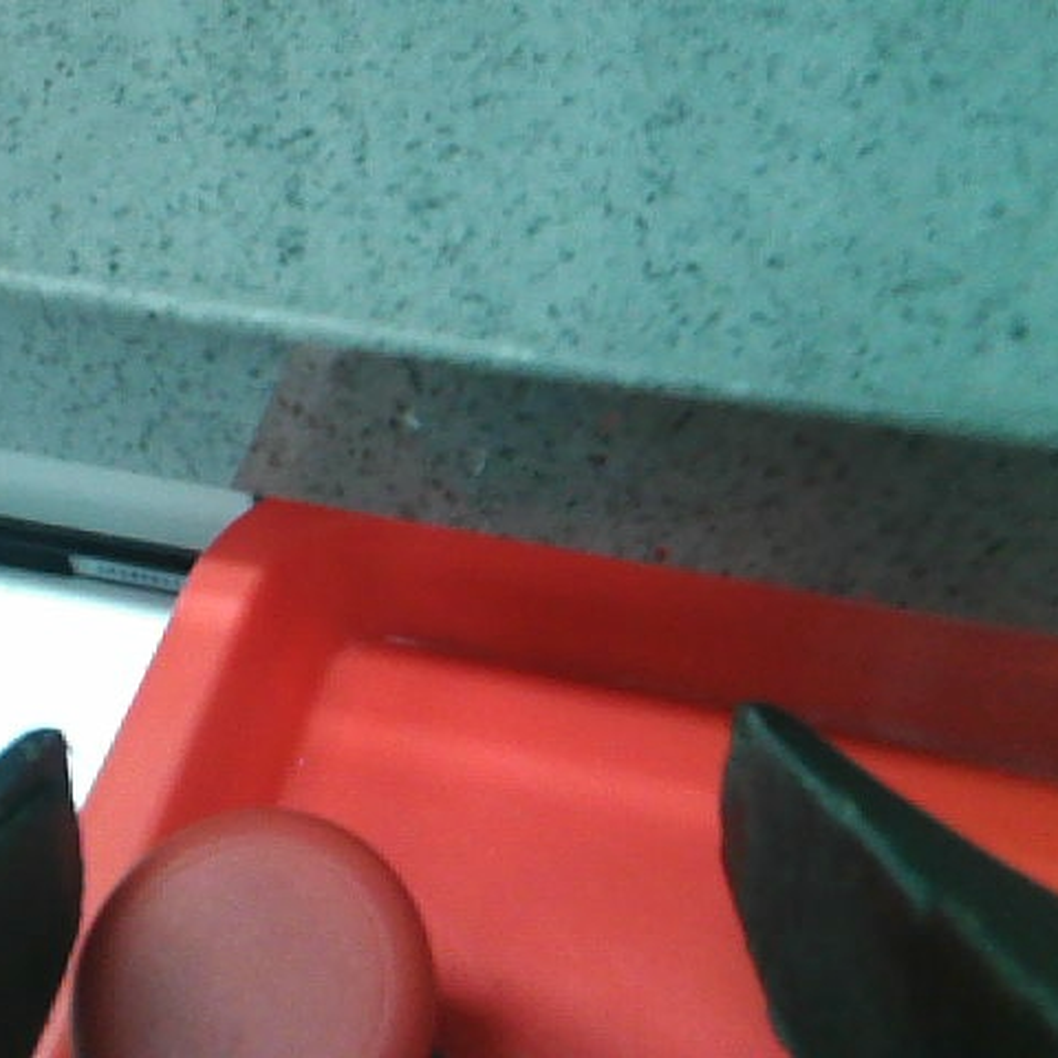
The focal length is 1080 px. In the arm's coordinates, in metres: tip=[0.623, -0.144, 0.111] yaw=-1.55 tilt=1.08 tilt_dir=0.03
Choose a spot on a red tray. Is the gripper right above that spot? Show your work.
Red tray: pixel (501, 706)
Where the gripper would land: (429, 1033)
Gap right in the image ~ 0.016 m
Gap up in the image ~ 0.058 m
Image right, in the arm's axes = (cos(yaw), sin(yaw)) = (cos(-1.55), sin(-1.55)) = (0.021, -1.000)
Image up, in the arm's axes = (-sin(yaw), cos(yaw)) = (1.000, 0.021)
Move = gap right * image right + gap up * image up = 0.016 * (0.021, -1.000) + 0.058 * (1.000, 0.021) = (0.058, -0.015) m
Goal = tip + move = (0.623, -0.144) + (0.058, -0.015) = (0.681, -0.159) m
Distance to move = sqrt(0.058**2 + (-0.015)**2) = 0.060 m
Lined up (within 0.02 m)? 0.060 >= 0.02, so no
